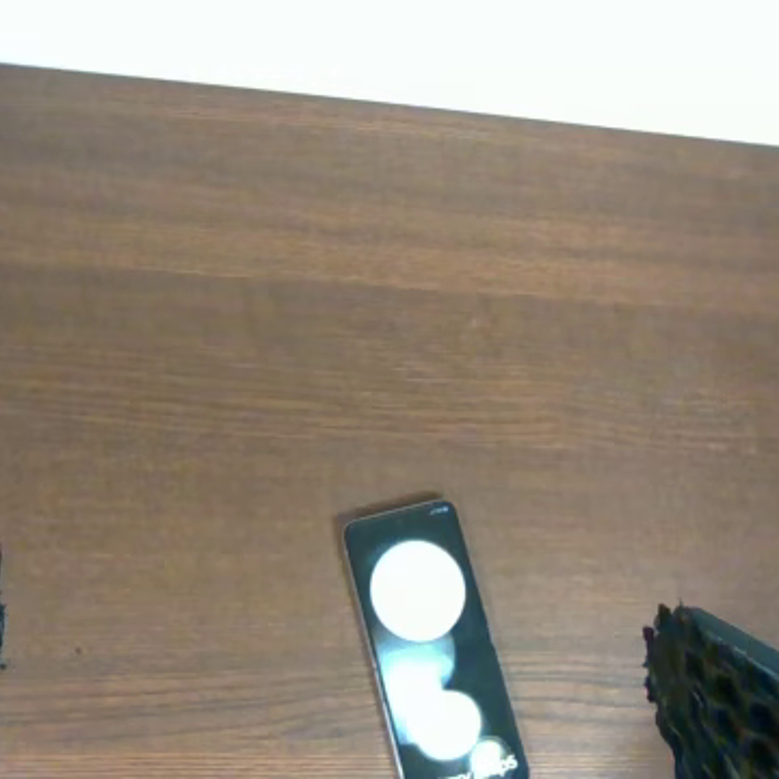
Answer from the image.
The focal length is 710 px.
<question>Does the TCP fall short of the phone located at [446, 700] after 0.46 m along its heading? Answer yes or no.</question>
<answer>no</answer>
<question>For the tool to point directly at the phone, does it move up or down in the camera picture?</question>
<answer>down</answer>
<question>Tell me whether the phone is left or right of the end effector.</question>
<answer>right</answer>
